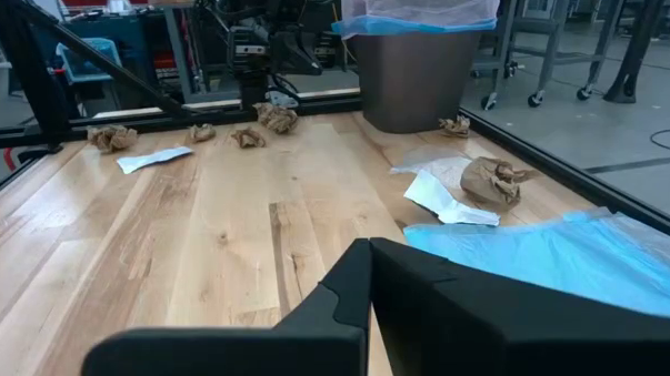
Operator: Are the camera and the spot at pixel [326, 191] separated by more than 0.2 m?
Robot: yep
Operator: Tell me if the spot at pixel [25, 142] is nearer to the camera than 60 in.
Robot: yep
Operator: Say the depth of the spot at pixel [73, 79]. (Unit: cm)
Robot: ~224.3 cm
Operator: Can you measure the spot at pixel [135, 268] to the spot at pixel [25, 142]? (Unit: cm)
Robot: ~51.1 cm
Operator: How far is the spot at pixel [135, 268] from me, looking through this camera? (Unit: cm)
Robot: ~34.3 cm
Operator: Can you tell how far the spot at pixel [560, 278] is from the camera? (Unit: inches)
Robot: ~12.0 in
